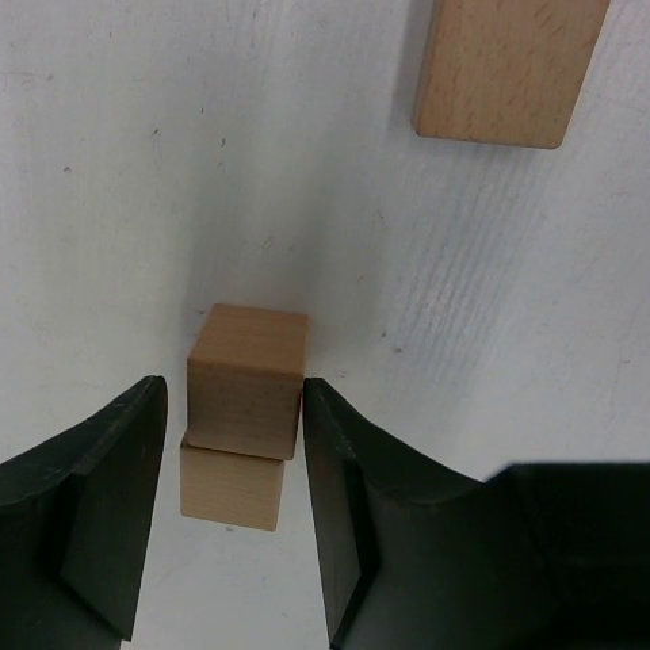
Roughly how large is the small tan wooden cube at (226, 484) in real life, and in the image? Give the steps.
Physical span: about 2.9 cm
Edge pixels: (181, 476), (280, 494)
Span in pixels = sqrt((280 - 181)^2 + (494 - 476)^2) = 101 px
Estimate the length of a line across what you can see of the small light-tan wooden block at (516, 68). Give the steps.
Physical span: about 3.2 cm
Edge pixels: (424, 59), (584, 75)
Span in pixels = sqrt((584 - 424)^2 + (75 - 59)^2) = 161 px
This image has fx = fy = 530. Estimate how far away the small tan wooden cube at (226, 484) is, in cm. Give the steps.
Distance = focal length * physical span / span in pixels = 530 * 2.9 / 101 = 15.2 cm
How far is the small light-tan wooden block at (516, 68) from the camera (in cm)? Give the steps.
Distance = focal length * physical span / span in pixels = 530 * 3.2 / 161 = 10.5 cm
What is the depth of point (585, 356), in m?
0.149
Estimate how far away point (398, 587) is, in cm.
6.1
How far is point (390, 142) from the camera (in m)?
0.129
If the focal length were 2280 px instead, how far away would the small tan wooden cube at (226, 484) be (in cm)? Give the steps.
Distance = focal length * physical span / span in pixels = 2280 * 2.9 / 101 = 65.5 cm
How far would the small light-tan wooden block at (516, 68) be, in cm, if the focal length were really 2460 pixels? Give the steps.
Distance = focal length * physical span / span in pixels = 2460 * 3.2 / 161 = 48.9 cm
